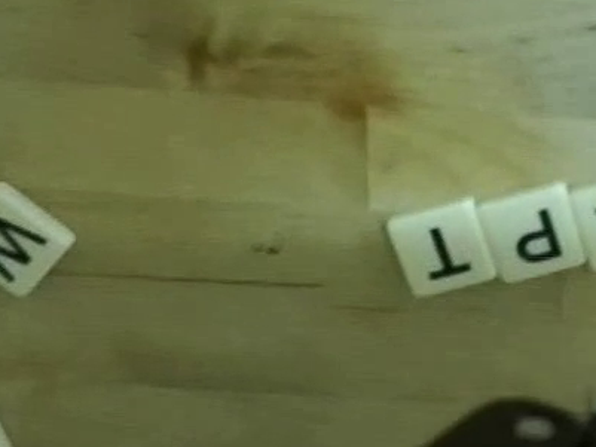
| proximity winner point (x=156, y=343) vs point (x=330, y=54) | point (x=330, y=54) |
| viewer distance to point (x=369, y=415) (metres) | 0.250 |
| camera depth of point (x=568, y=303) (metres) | 0.227 |
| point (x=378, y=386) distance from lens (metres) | 0.246 |
